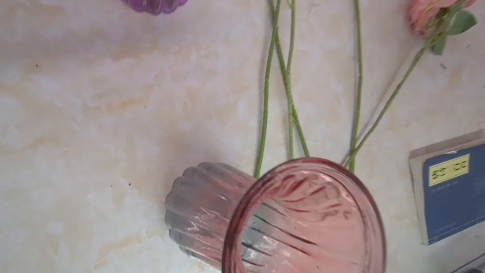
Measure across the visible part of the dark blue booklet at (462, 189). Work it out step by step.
Physical size ≈ 13.6 cm
Edge pixels: (450, 148), (473, 225)
Size in pixels = √((473 - 450)² + (225 - 148)²) = 80 px
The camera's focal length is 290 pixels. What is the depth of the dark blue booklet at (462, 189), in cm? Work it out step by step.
Depth = focal length · physical size / size in pixels = 290 · 13.6 / 80 = 49.3 cm
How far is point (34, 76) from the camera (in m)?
0.305
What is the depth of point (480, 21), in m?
0.523
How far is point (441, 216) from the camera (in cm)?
46.4
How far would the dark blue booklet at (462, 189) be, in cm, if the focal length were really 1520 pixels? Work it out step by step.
Depth = focal length · physical size / size in pixels = 1520 · 13.6 / 80 = 258.4 cm
